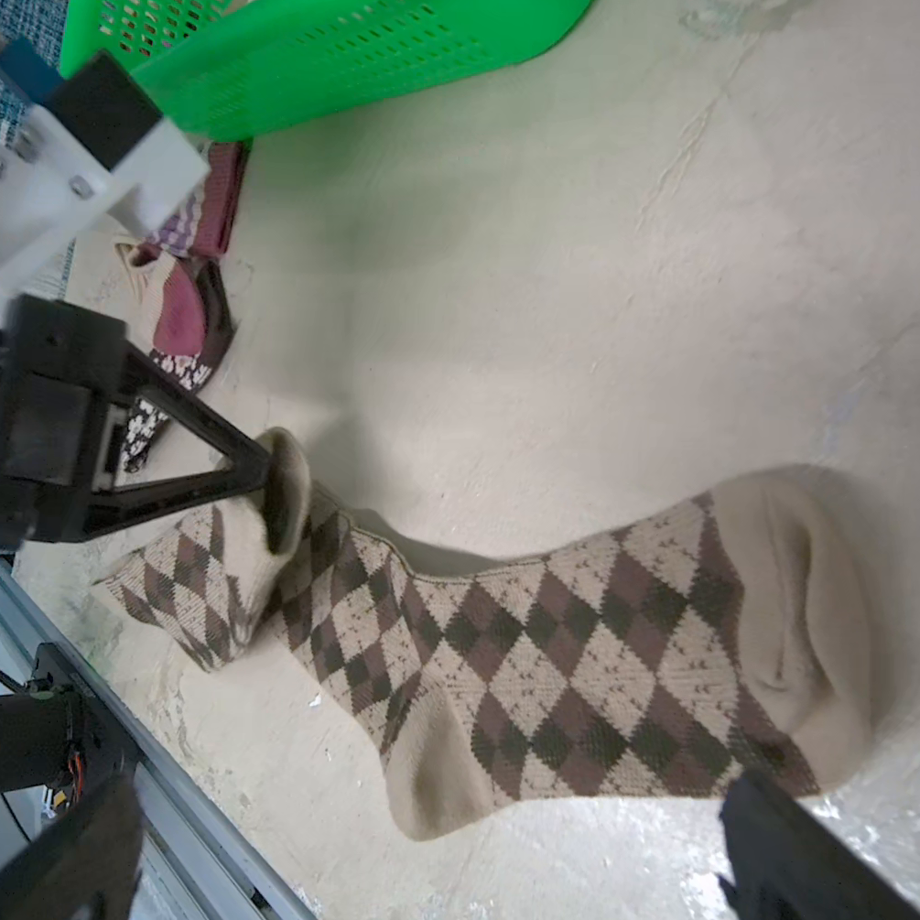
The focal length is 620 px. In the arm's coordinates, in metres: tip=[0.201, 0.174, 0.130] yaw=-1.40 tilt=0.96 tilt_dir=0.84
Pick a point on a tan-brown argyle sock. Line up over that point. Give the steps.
Tan-brown argyle sock: at (646, 660)
Where the gripper would land: (705, 728)
Offset right in the image ~ -0.016 m
Offset up in the image ~ 0.017 m
Image right, in the arm's axes = (cos(yaw), sin(yaw)) = (cos(-1.40), sin(-1.40)) = (0.170, -0.985)
Image up, in the arm's axes = (-sin(yaw), cos(yaw)) = (0.985, 0.170)
Move = offset right * image right + offset up * image up = -0.016 * (0.170, -0.985) + 0.017 * (0.985, 0.170) = (0.014, 0.019) m
New position = tip + move = (0.201, 0.174) + (0.014, 0.019) = (0.215, 0.193) m
Length of the move = sqrt(0.014**2 + 0.019**2) = 0.024 m
Lined up to begin with (within 0.02 m)? 0.024 >= 0.02, so no
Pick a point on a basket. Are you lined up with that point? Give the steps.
Basket: at (433, 4)
Where the gripper would land: (705, 728)
Offset right in the image ~ -0.049 m
Offset up in the image ~ 0.224 m
Image right, in the arm's axes = (cos(yaw), sin(yaw)) = (cos(-1.40), sin(-1.40)) = (0.170, -0.985)
Image up, in the arm's axes = (-sin(yaw), cos(yaw)) = (0.985, 0.170)
Move = offset right * image right + offset up * image up = -0.049 * (0.170, -0.985) + 0.224 * (0.985, 0.170) = (0.212, 0.086) m
New position = tip + move = (0.201, 0.174) + (0.212, 0.086) = (0.413, 0.260) m
Length of the move = sqrt(0.212**2 + 0.086**2) = 0.229 m
Lined up (within 0.02 m)? 0.229 >= 0.02, so no
